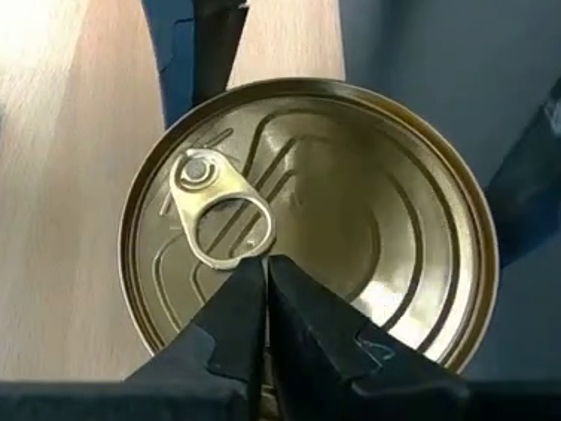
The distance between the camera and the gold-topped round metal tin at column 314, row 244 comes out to eleven centimetres.
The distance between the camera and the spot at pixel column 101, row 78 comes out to fifteen centimetres.
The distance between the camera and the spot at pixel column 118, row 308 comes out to twelve centimetres.
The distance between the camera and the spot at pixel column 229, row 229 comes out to eleven centimetres.
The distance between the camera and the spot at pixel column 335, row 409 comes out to six centimetres.
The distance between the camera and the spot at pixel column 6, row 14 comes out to sixteen centimetres.
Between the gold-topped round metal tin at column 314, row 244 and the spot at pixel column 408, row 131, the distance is four centimetres.
